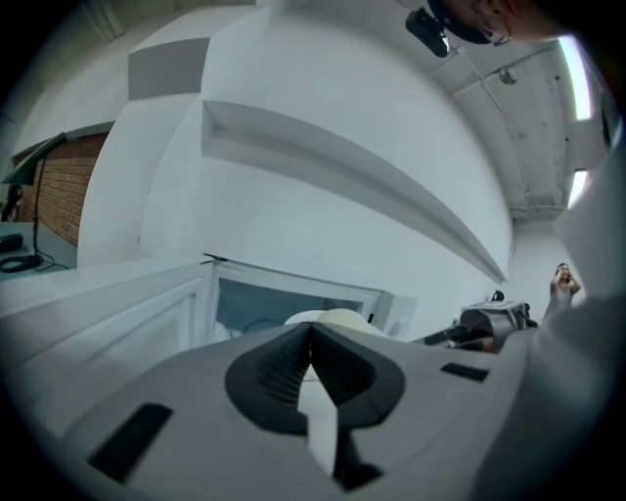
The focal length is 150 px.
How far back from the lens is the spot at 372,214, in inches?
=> 25.9 in.
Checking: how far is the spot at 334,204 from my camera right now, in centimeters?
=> 60.2 cm.
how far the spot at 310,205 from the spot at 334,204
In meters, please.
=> 0.104 m.
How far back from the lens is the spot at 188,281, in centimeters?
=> 13.3 cm.
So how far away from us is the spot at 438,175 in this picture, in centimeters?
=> 60.0 cm.
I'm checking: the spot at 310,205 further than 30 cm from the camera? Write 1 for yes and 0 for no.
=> 1
